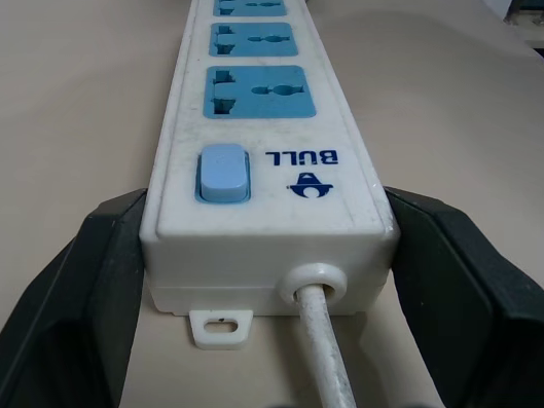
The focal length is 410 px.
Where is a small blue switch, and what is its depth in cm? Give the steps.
Location: (222, 179)
Opposite edges: (198, 173), (248, 173)
Apparent size = 248 - 198 = 50 px
Actual size ≈ 1.1 cm
Distance from the camera = focal length × actual size / apparent size = 410 × 1.1 / 50 = 9.0 cm
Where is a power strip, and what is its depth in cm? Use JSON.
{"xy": [268, 207], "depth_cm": 8.8}
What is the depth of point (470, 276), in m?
0.063
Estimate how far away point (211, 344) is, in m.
0.098
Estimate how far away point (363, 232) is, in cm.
8.3
